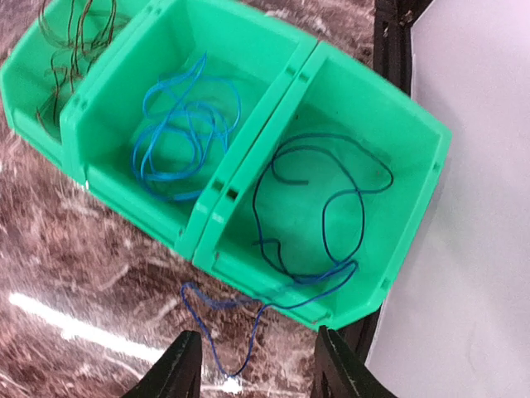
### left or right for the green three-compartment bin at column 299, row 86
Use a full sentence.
The side of the gripper that the green three-compartment bin at column 299, row 86 is on is the right.

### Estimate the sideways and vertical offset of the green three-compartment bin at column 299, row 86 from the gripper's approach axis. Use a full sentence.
Move the gripper 2.6 centimetres to the right and 7.9 centimetres up.

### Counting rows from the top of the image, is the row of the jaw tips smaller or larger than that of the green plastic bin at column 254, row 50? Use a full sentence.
The row number is larger for the jaw tips.

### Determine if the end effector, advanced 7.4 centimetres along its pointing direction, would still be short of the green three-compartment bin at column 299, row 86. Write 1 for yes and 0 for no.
1

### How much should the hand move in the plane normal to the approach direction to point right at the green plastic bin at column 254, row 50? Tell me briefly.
Go 0.3 centimetres to the left and 10.6 centimetres up.

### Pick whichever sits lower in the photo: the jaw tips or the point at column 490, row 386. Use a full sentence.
The point at column 490, row 386 is lower in the photo.

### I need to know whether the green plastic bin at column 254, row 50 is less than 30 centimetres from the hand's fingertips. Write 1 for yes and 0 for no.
1

